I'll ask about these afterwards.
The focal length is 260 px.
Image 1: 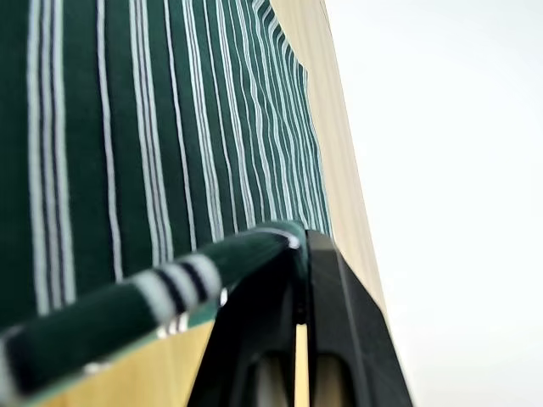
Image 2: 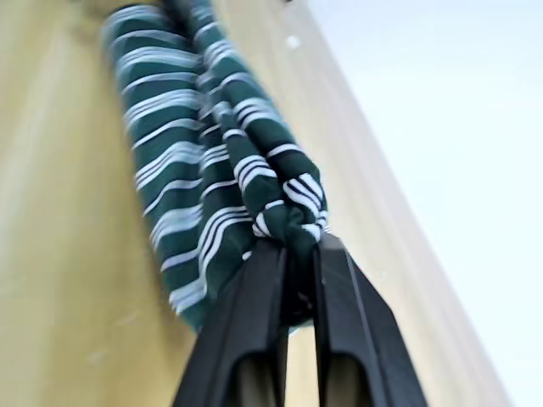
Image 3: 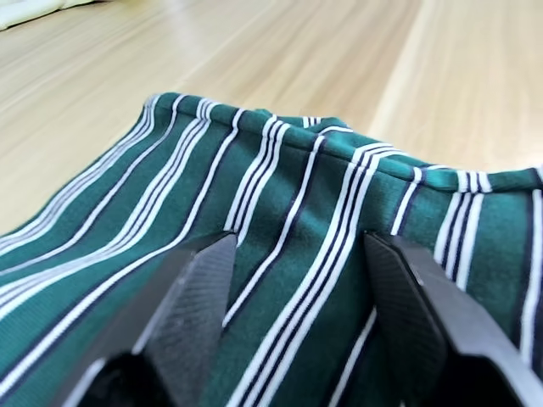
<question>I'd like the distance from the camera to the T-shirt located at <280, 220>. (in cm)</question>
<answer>10.4 cm</answer>
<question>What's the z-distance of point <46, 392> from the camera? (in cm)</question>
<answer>7.5 cm</answer>
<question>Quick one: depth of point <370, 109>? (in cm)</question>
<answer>16.4 cm</answer>
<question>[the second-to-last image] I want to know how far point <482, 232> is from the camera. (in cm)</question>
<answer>56.7 cm</answer>
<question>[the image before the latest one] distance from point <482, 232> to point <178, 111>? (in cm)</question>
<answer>66.0 cm</answer>
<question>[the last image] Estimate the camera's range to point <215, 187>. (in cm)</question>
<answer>12.1 cm</answer>
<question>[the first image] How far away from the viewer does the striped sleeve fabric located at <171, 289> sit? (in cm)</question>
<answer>8.9 cm</answer>
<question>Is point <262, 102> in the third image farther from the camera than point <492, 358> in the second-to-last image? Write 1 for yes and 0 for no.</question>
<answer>0</answer>
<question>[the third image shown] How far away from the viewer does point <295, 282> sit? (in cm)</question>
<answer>9.2 cm</answer>
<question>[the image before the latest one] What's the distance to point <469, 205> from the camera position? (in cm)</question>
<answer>59.1 cm</answer>
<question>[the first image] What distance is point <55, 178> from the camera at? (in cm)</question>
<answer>10.0 cm</answer>
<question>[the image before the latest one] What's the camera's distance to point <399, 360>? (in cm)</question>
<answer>5.4 cm</answer>
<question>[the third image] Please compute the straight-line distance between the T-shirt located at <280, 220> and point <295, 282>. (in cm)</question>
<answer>2.5 cm</answer>
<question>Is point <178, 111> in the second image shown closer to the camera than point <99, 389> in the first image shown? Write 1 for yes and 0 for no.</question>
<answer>0</answer>
